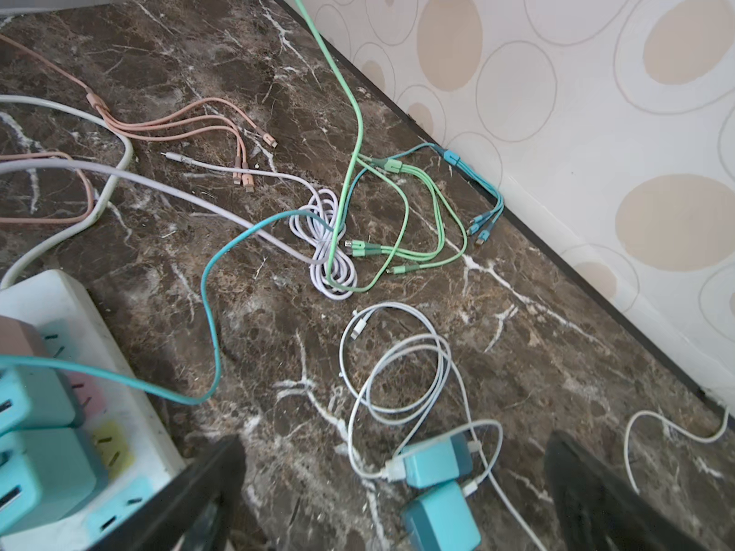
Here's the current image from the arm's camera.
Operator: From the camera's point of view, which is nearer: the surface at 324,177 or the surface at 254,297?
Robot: surface at 254,297
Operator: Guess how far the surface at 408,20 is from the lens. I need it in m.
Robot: 0.422
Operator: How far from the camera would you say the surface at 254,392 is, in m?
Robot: 0.266
